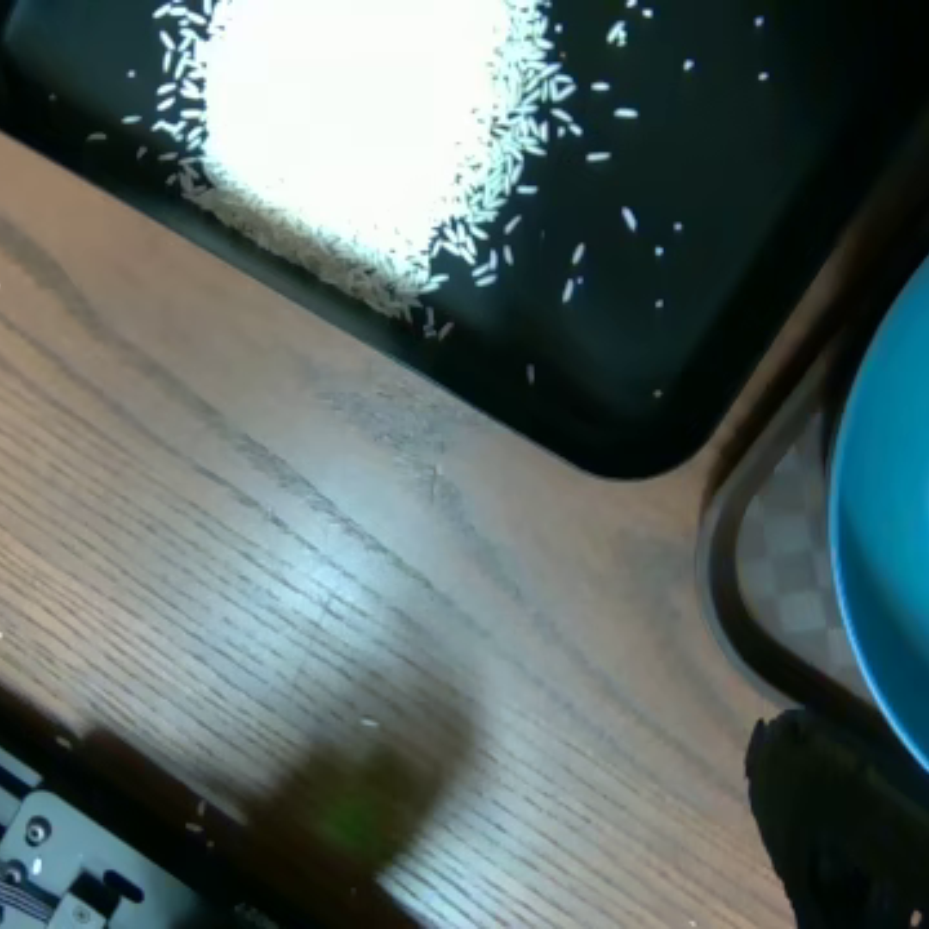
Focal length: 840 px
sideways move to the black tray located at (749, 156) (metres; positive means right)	0.11
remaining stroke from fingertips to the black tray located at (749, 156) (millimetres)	185
